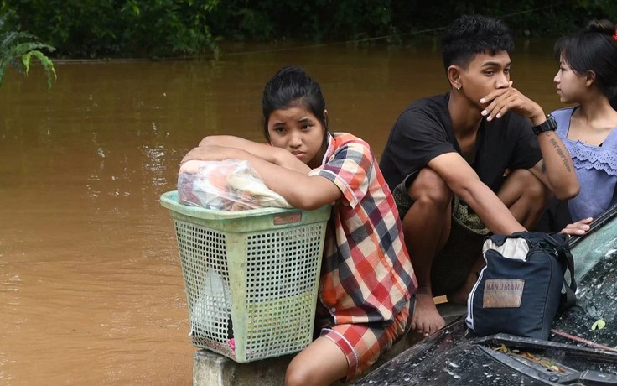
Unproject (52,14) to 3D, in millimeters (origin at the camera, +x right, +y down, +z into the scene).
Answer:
(-3631, -2526, 13305)

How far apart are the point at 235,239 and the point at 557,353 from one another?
1.06 m

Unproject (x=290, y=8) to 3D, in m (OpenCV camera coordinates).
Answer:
(-0.32, -3.26, 16.61)

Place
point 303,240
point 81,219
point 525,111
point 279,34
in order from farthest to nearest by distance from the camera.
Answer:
point 279,34
point 81,219
point 525,111
point 303,240

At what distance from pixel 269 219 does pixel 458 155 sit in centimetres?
96

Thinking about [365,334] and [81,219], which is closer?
[365,334]

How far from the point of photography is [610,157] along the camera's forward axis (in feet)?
13.0

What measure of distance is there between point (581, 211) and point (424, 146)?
0.82 meters

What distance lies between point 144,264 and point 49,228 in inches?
39.4

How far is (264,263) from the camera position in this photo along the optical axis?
122 inches

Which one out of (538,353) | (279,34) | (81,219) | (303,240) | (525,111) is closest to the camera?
(538,353)

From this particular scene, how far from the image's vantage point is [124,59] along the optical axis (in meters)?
13.4

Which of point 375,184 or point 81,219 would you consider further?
point 81,219

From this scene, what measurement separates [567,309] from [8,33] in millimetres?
5958

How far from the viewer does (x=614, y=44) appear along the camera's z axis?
4.12 metres

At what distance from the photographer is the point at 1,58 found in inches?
290

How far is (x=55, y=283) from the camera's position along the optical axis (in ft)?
17.5

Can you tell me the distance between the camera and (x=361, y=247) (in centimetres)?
332

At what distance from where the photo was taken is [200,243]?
3.16 metres

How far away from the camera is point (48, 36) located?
42.9 ft

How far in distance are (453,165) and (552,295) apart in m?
0.88

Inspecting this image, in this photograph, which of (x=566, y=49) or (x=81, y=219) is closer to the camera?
(x=566, y=49)

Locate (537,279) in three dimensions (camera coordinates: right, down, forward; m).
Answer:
(0.71, 0.27, 2.92)
